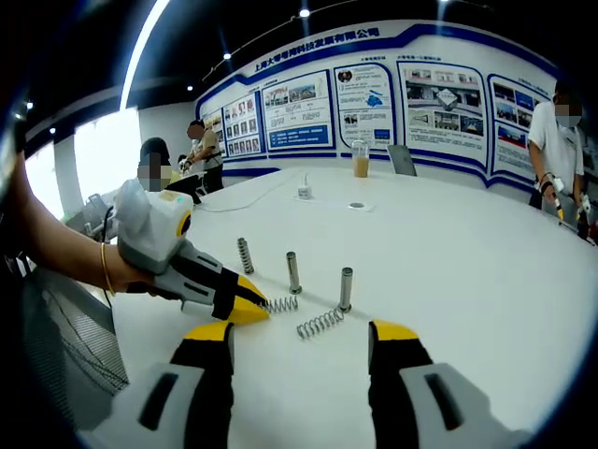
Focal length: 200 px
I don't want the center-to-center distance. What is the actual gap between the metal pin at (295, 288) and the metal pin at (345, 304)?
55 mm
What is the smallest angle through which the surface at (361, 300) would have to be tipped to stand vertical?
90°
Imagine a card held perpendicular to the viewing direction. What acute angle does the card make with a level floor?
66°
